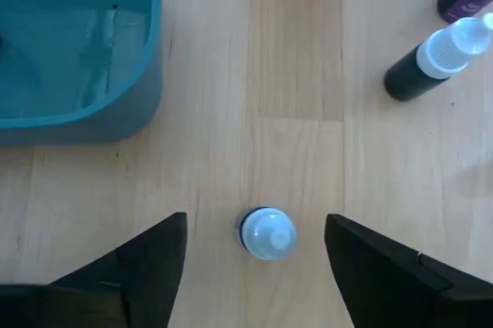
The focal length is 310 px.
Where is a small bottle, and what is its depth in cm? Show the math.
Location: (437, 60)
Edges: (431, 35), (455, 74)
Apparent size = √((455 - 431)² + (74 - 35)²) = 46 px
Real size ≈ 1.7 cm
Depth = focal length × real size / apparent size = 310 × 1.7 / 46 = 11.5 cm
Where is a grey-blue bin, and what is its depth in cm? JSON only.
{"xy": [65, 90], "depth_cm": 13.8}
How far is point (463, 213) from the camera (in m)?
0.14
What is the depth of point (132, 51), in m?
0.14
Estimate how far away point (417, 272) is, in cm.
6.4
